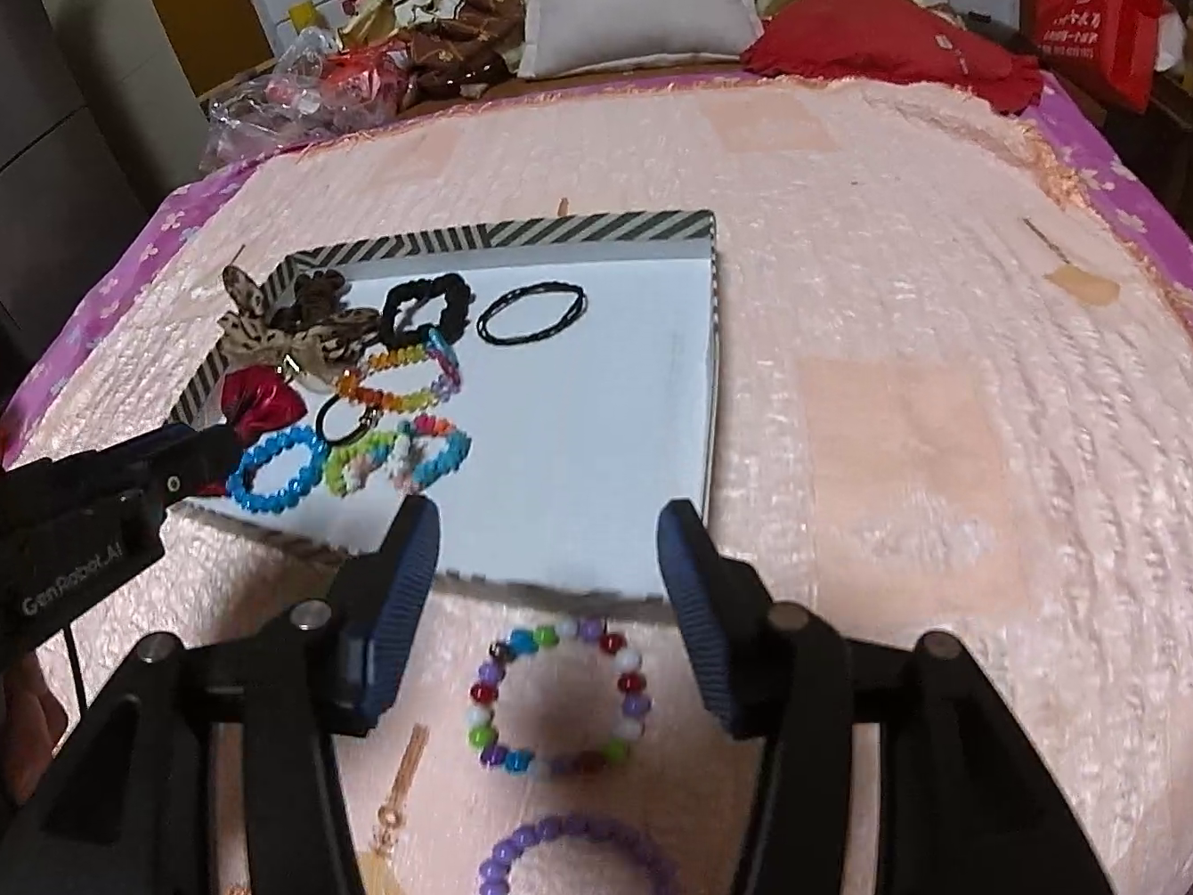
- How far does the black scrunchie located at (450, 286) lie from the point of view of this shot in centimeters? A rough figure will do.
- Approximately 34 centimeters.
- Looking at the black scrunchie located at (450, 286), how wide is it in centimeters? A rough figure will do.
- Approximately 6 centimeters.
